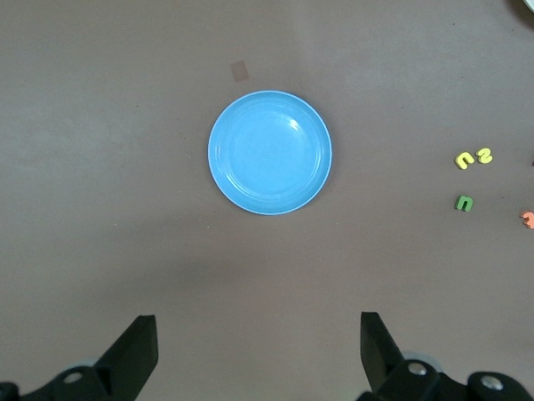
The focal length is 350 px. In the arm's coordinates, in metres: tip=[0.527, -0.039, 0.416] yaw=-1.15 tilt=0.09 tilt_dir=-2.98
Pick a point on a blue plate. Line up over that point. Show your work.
Blue plate: at (268, 140)
Spot straight below the gripper: (282, 184)
Error right in the picture ≈ -0.021 m
Error up in the picture ≈ 0.072 m
Picture right, in the arm's axes = (cos(yaw), sin(yaw)) = (cos(-1.15), sin(-1.15)) = (0.408, -0.913)
Picture up, in the arm's axes = (-sin(yaw), cos(yaw)) = (0.913, 0.408)
Move = error right · picture right + error up · picture up = -0.021 · (0.408, -0.913) + 0.072 · (0.913, 0.408) = (0.057, 0.049) m
Goal = tip + move = (0.527, -0.039) + (0.057, 0.049) = (0.584, 0.010) m
Distance to move = √(0.057² + 0.049²) = 0.075 m
Lined up already (within 0.02 m)? 0.075 ≥ 0.02, so no
